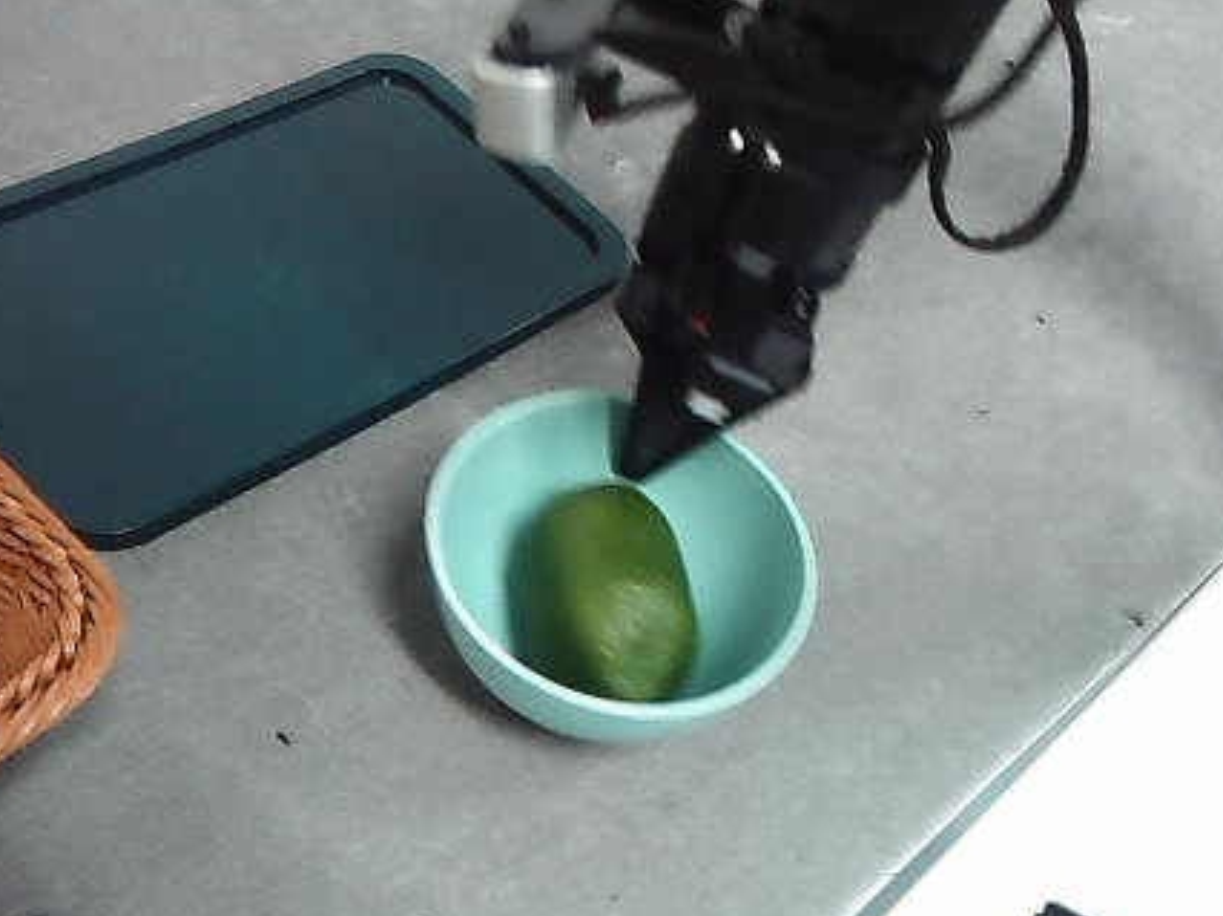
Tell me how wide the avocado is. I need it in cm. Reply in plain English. The real width of the avocado is roughly 5.6 cm.
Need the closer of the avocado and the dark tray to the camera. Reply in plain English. In the depth comparison of the avocado and the dark tray, the closer one is the avocado.
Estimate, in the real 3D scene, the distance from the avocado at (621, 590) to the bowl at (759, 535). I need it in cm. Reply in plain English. Taking depth into account, the avocado and the bowl are 6.1 cm apart.
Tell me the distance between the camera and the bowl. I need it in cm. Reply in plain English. The range from the camera to the bowl is 43.1 cm.
